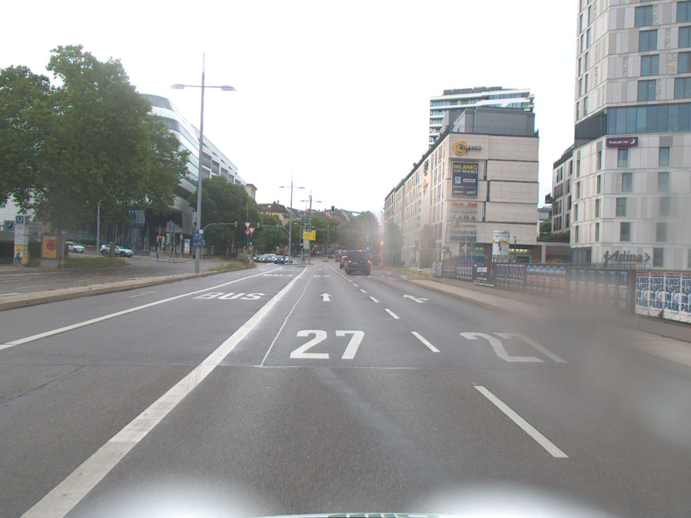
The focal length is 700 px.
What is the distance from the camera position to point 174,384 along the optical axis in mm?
8217

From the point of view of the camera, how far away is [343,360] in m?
10.3

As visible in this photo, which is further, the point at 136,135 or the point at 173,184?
the point at 173,184

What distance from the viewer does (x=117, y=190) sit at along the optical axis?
58.7 meters

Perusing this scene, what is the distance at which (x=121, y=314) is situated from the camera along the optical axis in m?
17.3

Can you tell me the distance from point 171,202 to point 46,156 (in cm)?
2395

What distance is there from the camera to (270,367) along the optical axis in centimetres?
953

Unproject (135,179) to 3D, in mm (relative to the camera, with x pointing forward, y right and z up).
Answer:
(62736, -18882, 6779)

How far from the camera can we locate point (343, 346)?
39.0 feet

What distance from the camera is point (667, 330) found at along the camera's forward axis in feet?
43.8

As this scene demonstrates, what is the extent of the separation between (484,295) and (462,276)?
632 cm

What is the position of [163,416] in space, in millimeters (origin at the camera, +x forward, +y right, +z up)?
(6547, -1706, -1406)

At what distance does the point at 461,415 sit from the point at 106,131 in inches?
2017

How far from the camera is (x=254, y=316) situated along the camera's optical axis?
1738 cm

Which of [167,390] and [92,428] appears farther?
[167,390]

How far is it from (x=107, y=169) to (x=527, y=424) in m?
52.5

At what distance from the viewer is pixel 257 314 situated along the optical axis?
58.8 ft

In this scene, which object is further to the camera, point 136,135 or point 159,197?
point 159,197

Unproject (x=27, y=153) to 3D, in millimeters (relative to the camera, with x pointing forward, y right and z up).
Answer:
(53891, -24553, 7817)

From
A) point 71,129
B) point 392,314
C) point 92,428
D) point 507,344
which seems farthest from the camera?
point 71,129

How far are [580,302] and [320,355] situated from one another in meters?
9.32

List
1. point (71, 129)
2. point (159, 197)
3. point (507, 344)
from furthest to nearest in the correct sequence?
point (159, 197)
point (71, 129)
point (507, 344)

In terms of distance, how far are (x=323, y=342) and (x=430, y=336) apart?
90.9 inches
